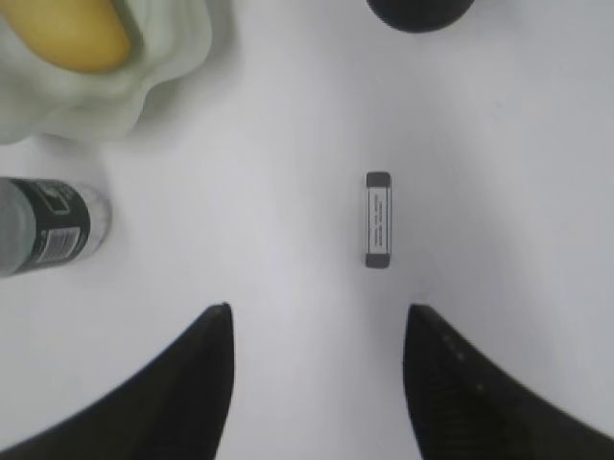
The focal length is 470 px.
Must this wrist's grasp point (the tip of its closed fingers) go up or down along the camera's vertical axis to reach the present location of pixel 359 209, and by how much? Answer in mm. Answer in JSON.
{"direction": "up", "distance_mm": 38}

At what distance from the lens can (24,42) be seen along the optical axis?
0.29 m

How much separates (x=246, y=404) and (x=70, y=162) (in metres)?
0.21

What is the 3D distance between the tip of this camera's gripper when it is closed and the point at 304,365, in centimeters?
21.5

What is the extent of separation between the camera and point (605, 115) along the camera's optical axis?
12.00 inches

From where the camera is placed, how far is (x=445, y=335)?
0.10 m

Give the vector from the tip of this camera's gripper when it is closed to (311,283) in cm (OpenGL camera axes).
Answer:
(0.0, -1.2, -20.2)

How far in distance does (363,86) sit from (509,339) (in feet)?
0.64

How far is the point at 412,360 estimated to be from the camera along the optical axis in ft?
0.36

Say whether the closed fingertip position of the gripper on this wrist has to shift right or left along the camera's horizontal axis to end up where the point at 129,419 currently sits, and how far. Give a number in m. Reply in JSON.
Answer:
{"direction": "left", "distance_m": 0.029}

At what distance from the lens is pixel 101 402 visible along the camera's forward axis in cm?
7.6

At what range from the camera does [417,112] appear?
1.028 feet

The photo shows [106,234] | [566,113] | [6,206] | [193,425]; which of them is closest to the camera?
[193,425]

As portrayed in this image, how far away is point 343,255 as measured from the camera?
0.32 m

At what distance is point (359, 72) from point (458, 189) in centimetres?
10.2

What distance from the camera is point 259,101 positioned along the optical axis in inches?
12.61

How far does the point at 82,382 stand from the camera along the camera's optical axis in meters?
0.34

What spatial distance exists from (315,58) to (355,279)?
0.495 ft

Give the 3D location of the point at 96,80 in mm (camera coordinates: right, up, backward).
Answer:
(-136, 86, -307)

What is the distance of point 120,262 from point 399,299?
19.4 centimetres

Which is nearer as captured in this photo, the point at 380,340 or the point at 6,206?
the point at 6,206

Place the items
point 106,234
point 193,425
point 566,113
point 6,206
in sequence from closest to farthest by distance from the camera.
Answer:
point 193,425, point 6,206, point 566,113, point 106,234

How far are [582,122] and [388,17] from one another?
142mm

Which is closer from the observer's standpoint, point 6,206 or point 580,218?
point 6,206

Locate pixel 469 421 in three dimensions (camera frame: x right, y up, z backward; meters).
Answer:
(0.026, -0.033, -0.076)

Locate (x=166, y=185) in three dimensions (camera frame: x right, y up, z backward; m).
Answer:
(-0.097, 0.020, -0.327)
